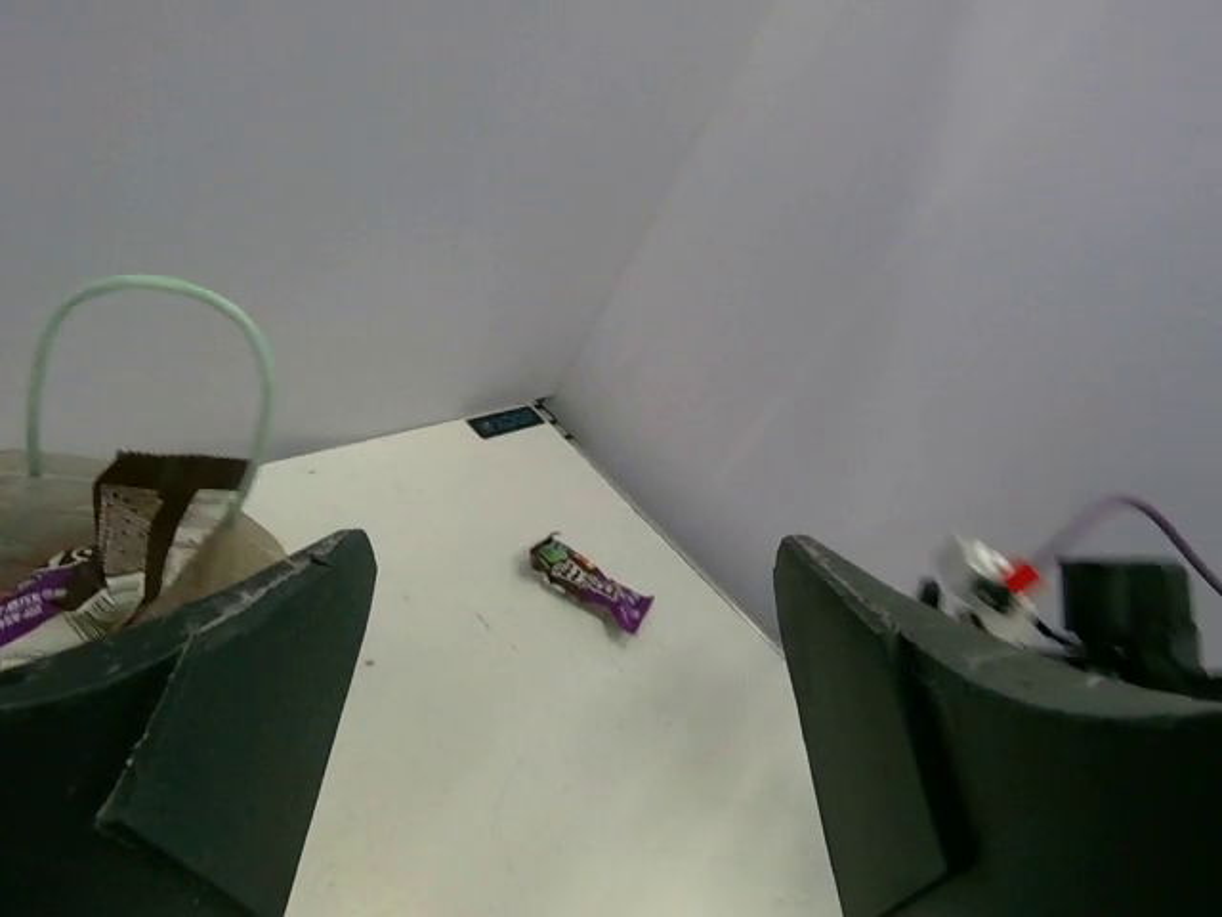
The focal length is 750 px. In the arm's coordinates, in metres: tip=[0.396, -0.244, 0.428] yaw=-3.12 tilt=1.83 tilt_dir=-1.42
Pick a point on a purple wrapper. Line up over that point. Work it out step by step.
Purple wrapper: at (33, 604)
Going straight down, the gripper lands: below the image
Offset right in the image ≈ -0.138 m
Offset up in the image ≈ 0.074 m
Image right, in the arm's axes = (cos(yaw), sin(yaw)) = (cos(-3.12), sin(-3.12)) = (-1.000, -0.022)
Image up, in the arm's axes = (-sin(yaw), cos(yaw)) = (0.022, -1.000)
Move = offset right × image right + offset up × image up = -0.138 × (-1.000, -0.022) + 0.074 × (0.022, -1.000) = (0.140, -0.071) m
Target = tip + move = (0.396, -0.244) + (0.140, -0.071) = (0.536, -0.315) m
Length of the move = √(0.140² + (-0.071)²) = 0.157 m
Lined up before the move (within 0.02 m)? 0.157 ≥ 0.02, so no
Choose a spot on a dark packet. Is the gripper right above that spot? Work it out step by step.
Dark packet: at (157, 511)
Going straight down, the gripper lands: below the image
Offset right in the image ≈ -0.114 m
Offset up in the image ≈ 0.103 m
Image right, in the arm's axes = (cos(yaw), sin(yaw)) = (cos(-3.12), sin(-3.12)) = (-1.000, -0.022)
Image up, in the arm's axes = (-sin(yaw), cos(yaw)) = (0.022, -1.000)
Move = offset right × image right + offset up × image up = -0.114 × (-1.000, -0.022) + 0.103 × (0.022, -1.000) = (0.116, -0.100) m
Target = tip + move = (0.396, -0.244) + (0.116, -0.100) = (0.512, -0.344) m
Length of the move = √(0.116² + (-0.100)²) = 0.153 m
Lined up (within 0.02 m)? 0.153 ≥ 0.02, so no
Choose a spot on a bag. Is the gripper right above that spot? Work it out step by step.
Bag: at (182, 558)
Going straight down, the gripper lands: below the image
Offset right in the image ≈ -0.103 m
Offset up in the image ≈ 0.108 m
Image right, in the arm's axes = (cos(yaw), sin(yaw)) = (cos(-3.12), sin(-3.12)) = (-1.000, -0.022)
Image up, in the arm's axes = (-sin(yaw), cos(yaw)) = (0.022, -1.000)
Move = offset right × image right + offset up × image up = -0.103 × (-1.000, -0.022) + 0.108 × (0.022, -1.000) = (0.105, -0.106) m
Target = tip + move = (0.396, -0.244) + (0.105, -0.106) = (0.501, -0.350) m
Length of the move = √(0.105² + (-0.106)²) = 0.149 m
Lined up (within 0.02 m)? 0.149 ≥ 0.02, so no
